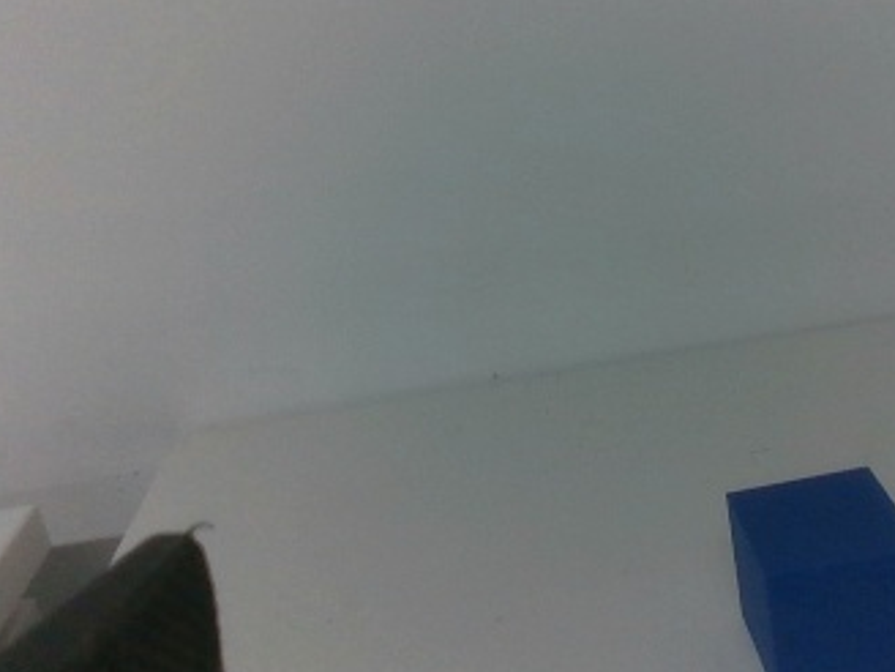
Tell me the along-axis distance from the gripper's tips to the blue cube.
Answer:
21.9 centimetres
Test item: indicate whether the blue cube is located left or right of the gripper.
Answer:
right
